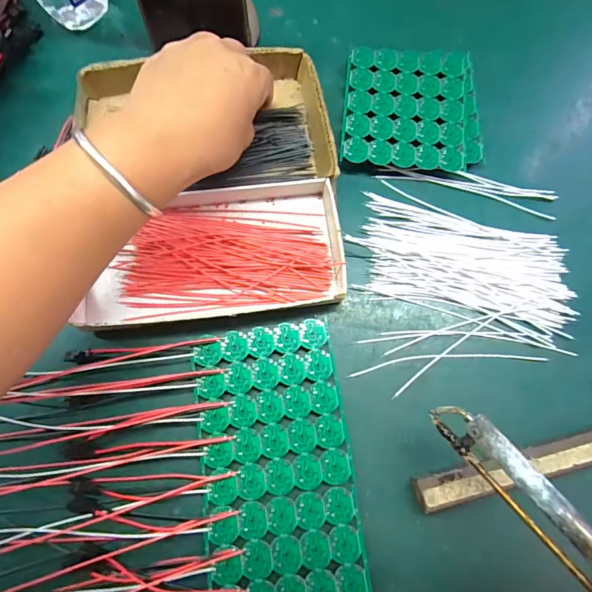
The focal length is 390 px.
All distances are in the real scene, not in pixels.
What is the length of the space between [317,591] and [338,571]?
17 mm

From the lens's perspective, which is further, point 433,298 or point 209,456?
point 433,298

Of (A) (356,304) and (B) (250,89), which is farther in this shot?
(A) (356,304)

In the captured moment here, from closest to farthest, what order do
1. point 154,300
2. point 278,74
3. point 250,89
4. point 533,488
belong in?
point 533,488, point 250,89, point 154,300, point 278,74

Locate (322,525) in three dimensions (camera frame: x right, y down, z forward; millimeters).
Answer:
(17, 145, 248)

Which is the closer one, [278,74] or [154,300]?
[154,300]

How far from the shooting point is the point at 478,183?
31.6 centimetres

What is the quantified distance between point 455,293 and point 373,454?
5.16 inches

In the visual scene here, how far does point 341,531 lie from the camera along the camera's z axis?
0.812 feet

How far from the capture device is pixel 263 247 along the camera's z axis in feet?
0.952

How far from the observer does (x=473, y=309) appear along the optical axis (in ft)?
0.953

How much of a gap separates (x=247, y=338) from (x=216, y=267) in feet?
0.188

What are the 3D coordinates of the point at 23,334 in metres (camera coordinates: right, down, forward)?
(-0.131, 0.018, 0.188)

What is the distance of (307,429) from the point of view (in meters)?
0.262

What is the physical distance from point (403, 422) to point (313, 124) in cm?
23.4

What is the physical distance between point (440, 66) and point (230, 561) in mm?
395

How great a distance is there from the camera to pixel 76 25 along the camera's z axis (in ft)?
1.128

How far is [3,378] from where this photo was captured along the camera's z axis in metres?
0.188

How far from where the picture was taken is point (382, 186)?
1.039ft

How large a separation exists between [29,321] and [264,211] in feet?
0.574

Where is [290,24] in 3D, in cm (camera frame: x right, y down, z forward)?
(-0.5, -24.1, 34.9)

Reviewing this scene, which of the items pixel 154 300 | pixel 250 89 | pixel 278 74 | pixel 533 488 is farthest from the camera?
pixel 278 74

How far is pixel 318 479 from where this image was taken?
10.04 inches
